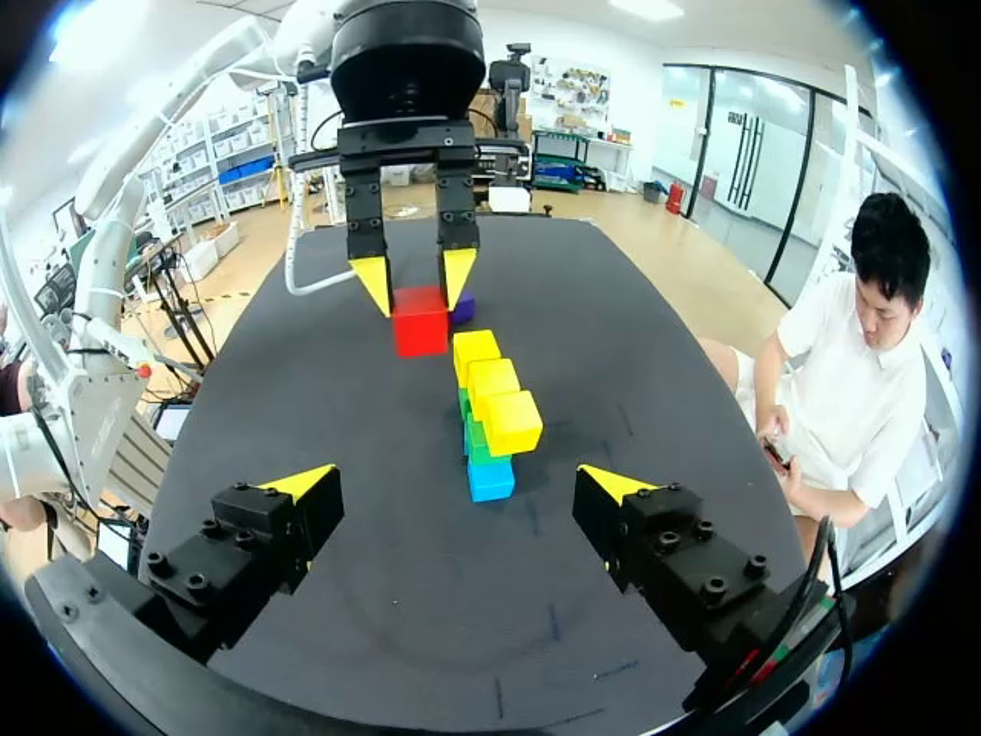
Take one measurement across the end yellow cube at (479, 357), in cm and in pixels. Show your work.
Actual span ≈ 3.3 cm
Opposite edges: (455, 361), (500, 354)
Span in pixels = √((500 - 455)² + (361 - 354)²) = 46 px
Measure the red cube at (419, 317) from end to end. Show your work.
Actual span ≈ 4.2 cm
Opposite edges: (417, 287), (422, 354)
Span in pixels = √((422 - 417)² + (354 - 287)²) = 67 px
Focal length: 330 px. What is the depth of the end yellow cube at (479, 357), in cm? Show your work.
Distance = focal length · actual span / span in pixels = 330 · 3.3 / 46 = 23.7 cm
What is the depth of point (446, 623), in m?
0.167
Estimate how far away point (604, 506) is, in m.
0.078
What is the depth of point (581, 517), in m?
0.094
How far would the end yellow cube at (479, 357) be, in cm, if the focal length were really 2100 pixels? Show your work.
Distance = focal length · actual span / span in pixels = 2100 · 3.3 / 46 = 150.7 cm
